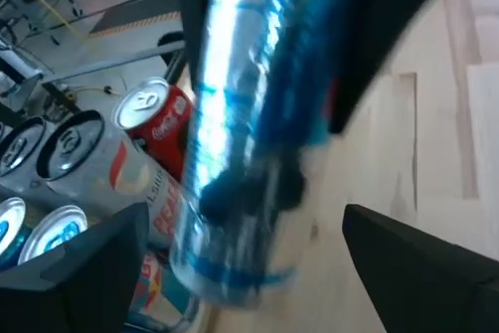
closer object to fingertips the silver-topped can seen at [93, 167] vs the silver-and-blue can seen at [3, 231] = silver-topped can
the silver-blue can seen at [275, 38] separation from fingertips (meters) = 0.057
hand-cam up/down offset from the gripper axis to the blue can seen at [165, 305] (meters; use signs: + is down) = 0.123
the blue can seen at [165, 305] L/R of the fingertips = left
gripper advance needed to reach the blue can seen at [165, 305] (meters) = 0.087
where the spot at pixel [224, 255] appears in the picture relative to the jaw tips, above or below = below
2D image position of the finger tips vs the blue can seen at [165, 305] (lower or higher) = higher
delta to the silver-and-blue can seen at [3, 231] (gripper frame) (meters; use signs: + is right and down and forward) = -0.156, 0.064, 0.091
